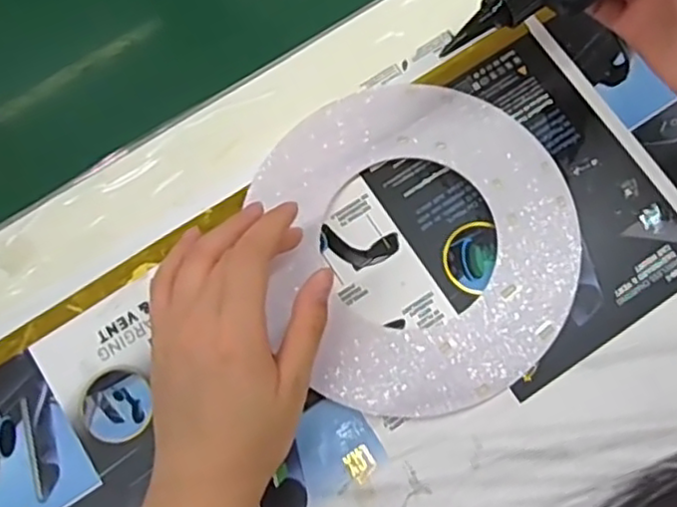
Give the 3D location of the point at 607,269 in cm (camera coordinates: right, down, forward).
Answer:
(15.8, 0.9, 39.0)

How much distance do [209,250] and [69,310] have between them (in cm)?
11.7

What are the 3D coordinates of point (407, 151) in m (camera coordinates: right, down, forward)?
(0.042, -0.061, 0.411)

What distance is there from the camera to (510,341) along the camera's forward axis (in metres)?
0.38

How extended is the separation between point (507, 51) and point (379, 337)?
0.20 metres

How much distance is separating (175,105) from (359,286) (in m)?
0.35

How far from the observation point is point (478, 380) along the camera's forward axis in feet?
1.25

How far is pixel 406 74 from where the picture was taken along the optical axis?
1.408 feet

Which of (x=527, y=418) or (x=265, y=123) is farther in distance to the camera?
(x=265, y=123)

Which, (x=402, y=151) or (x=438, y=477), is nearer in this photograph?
(x=438, y=477)

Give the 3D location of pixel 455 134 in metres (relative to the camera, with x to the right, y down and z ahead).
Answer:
(0.070, -0.071, 0.408)

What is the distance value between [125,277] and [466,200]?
20.7 centimetres

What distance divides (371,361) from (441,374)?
0.04m

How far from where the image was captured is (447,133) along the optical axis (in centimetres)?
41.0

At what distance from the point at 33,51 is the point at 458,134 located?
37.8 centimetres

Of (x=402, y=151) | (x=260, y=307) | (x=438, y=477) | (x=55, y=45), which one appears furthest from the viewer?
(x=55, y=45)

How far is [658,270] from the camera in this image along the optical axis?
387 millimetres

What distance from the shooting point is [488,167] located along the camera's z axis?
0.40 metres

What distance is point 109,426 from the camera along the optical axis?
40.1cm

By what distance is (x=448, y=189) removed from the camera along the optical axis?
1.352ft

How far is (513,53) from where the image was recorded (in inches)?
16.86

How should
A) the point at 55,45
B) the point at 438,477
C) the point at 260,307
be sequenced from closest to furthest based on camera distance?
the point at 260,307
the point at 438,477
the point at 55,45
